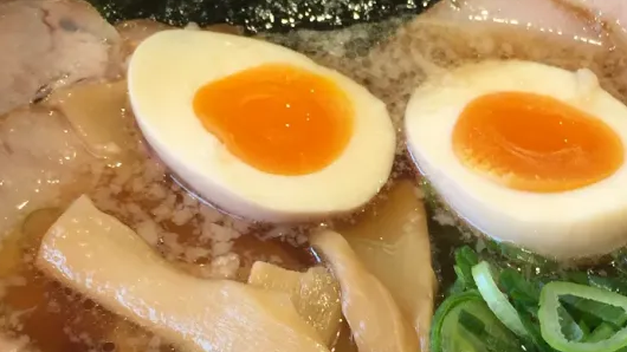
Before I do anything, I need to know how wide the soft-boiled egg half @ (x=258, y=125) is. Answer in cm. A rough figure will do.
The soft-boiled egg half @ (x=258, y=125): about 4 centimeters.
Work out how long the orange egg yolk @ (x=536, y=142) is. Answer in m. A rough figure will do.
Roughly 0.03 meters at its longest.
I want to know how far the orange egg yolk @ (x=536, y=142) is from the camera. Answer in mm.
I'd estimate 296 millimeters.
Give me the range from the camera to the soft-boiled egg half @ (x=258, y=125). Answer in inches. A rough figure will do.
That's 12 inches.
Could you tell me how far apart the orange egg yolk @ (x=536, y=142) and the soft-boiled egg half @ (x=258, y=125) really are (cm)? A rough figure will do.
They're about 6 centimeters apart.
